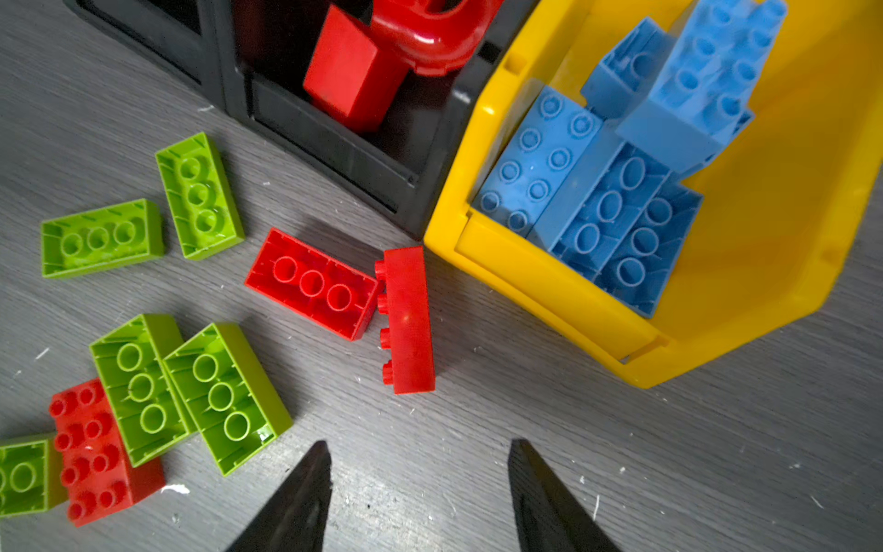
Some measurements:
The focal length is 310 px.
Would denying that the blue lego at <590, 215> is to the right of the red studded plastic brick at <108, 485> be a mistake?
yes
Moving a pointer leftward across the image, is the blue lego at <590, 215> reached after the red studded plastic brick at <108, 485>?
no
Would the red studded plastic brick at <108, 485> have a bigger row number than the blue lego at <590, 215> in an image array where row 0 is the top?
yes
